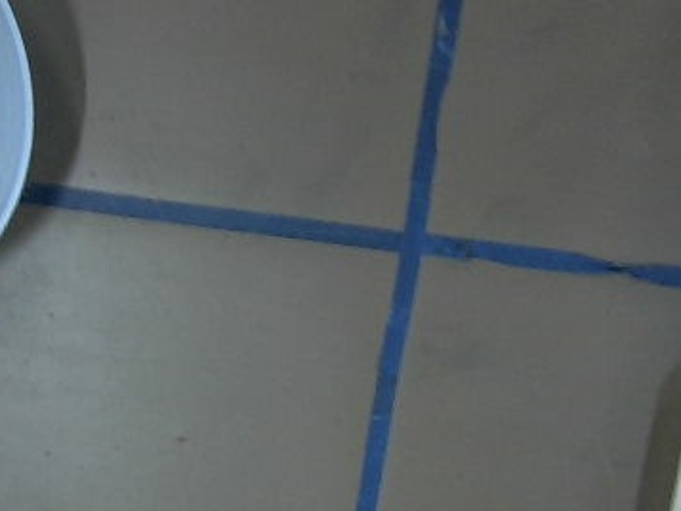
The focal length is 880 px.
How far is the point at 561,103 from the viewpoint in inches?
15.32

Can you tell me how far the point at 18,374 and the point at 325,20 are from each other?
21.7 centimetres

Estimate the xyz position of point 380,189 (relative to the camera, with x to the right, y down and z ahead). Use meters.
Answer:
(0.018, -0.029, 0.396)

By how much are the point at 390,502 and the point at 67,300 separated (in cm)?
18.2

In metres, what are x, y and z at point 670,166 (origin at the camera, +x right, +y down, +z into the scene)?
(0.142, -0.038, 0.393)

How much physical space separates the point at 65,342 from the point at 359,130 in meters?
0.17

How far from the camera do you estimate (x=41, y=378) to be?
41.3 cm

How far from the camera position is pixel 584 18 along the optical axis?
0.38 meters

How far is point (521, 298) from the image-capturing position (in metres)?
0.40

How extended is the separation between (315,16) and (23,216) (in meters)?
0.16

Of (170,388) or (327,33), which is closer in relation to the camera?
(327,33)

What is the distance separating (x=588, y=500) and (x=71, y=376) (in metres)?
0.25

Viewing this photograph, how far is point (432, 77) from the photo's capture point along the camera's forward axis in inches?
15.27

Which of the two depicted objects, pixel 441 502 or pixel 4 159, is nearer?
pixel 4 159

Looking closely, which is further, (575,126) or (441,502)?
(441,502)

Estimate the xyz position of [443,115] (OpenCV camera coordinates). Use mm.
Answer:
(44, -60, 390)

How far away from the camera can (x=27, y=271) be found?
40.5 cm

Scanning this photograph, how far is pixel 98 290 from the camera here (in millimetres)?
405

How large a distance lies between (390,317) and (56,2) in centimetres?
20.1

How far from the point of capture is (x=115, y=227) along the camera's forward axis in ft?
1.31

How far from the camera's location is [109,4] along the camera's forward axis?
1.259 feet
